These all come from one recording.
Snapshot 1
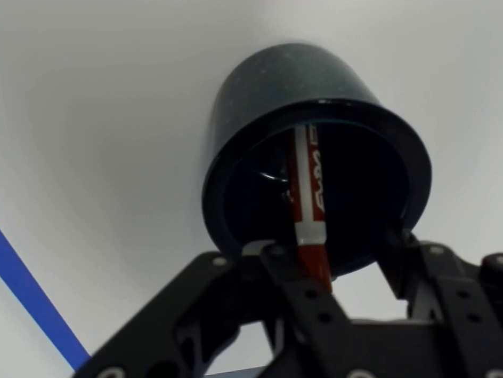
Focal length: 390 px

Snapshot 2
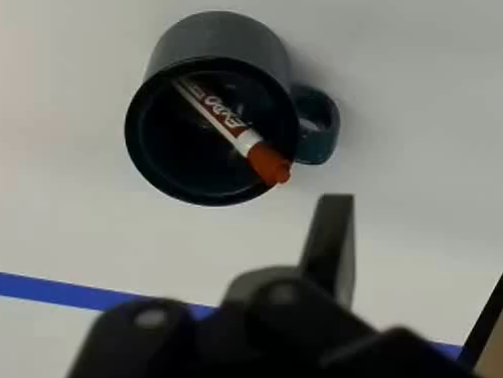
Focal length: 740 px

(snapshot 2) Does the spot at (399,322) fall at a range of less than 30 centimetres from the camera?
no
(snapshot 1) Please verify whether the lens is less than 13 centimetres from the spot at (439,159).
no
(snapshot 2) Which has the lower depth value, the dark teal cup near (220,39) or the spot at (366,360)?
spot at (366,360)
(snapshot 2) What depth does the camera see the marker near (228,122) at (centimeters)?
47.0
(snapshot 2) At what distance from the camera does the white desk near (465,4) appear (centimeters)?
49.9
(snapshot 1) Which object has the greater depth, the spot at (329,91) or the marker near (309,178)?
marker near (309,178)
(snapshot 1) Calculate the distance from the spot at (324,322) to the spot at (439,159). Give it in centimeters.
22.4
